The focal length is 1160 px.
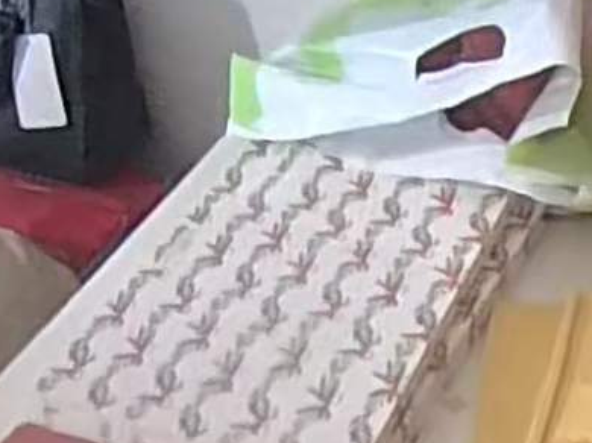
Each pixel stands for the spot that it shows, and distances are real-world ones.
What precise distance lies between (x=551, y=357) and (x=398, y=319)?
0.079 meters

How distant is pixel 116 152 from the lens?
108.5cm

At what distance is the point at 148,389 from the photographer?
0.569m

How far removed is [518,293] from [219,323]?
164mm

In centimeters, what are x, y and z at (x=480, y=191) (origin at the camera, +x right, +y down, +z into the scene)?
(10.8, -1.7, 68.5)

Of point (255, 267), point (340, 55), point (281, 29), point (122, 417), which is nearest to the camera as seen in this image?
point (122, 417)

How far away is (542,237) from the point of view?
2.258 ft

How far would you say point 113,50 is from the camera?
1.050m

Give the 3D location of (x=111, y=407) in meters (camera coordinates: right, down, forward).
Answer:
(-0.090, 0.091, 0.563)

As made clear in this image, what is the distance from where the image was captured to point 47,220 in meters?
1.025

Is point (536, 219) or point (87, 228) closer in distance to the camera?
point (536, 219)

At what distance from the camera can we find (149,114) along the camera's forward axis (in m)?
1.087

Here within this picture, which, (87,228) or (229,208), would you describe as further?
(87,228)

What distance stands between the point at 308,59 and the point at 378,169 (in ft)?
0.281

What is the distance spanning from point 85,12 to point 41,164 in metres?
0.156

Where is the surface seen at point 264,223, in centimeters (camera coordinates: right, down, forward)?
(-1.8, 0.1, 67.7)

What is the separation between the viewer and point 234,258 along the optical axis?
2.145ft

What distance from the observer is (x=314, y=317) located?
1.989 ft

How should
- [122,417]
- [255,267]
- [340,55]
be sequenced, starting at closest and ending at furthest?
1. [122,417]
2. [255,267]
3. [340,55]

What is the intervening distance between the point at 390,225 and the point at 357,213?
0.077ft

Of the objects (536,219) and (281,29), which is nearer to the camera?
(536,219)

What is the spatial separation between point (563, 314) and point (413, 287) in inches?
3.18

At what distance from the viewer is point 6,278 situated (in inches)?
35.65
